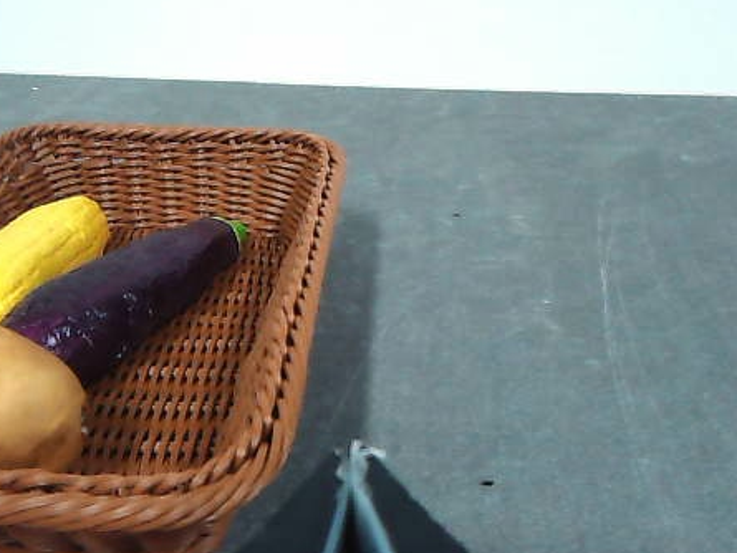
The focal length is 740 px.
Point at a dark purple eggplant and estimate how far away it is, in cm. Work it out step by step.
Location: (126, 295)
Endpoints: (104, 255), (162, 327)
Size in pixels = √((162 − 104)² + (327 − 255)²) = 92 px
True size ≈ 4.1 cm
Distance = focal length × true size / size in pixels = 740 × 4.1 / 92 = 33.0 cm
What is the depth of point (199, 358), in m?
0.334
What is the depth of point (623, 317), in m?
0.392
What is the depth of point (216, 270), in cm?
36.8
